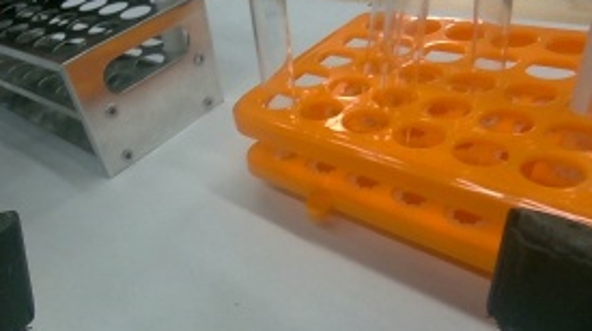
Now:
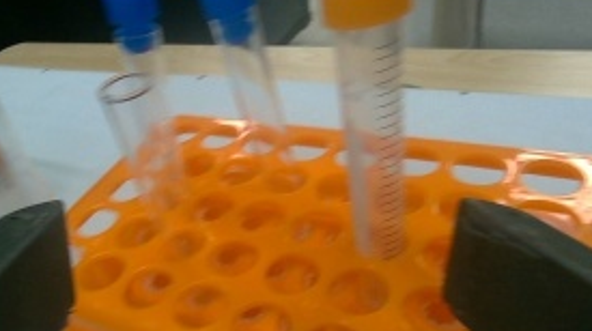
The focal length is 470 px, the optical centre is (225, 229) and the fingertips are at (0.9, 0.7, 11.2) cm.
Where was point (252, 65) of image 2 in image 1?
out of view
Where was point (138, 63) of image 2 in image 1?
out of view
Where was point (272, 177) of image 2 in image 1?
[481, 58]
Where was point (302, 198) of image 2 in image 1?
[514, 74]
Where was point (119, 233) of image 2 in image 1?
[332, 86]
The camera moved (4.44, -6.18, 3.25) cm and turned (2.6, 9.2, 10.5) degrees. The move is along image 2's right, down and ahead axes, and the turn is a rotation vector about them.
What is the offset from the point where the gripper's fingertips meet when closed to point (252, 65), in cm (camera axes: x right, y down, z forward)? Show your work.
Same point in image 1: out of view, so can't triangulate
Estimated depth ≈ 15.7 cm
Right of the camera = (x - centre x) * depth / focal length = (252 - 225) * 15.7 / 470 = 0.9 cm
Down from the camera = (y - centre y) * depth / focal length = (65 - 229) * 15.7 / 470 = -5.5 cm
Offset = (right, down, depth) - fingertips = (0.9, -5.5, 15.7) - (0.9, 0.7, 11.2) = (0.0, -6.2, 4.5) cm
Would the fingertips close on that exact spot? no
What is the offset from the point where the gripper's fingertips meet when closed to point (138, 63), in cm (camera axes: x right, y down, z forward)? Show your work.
Same point in image 1: out of view, so can't triangulate
Estimated depth ≈ 16.0 cm
Right of the camera = (x - centre x) * depth / focal length = (138 - 225) * 16.0 / 470 = -3.0 cm
Down from the camera = (y - centre y) * depth / focal length = (63 - 229) * 16.0 / 470 = -5.7 cm
Offset = (right, down, depth) - fingertips = (-3.0, -5.7, 16.0) - (0.9, 0.7, 11.2) = (-3.9, -6.4, 4.8) cm
Would the fingertips close on that exact spot? no
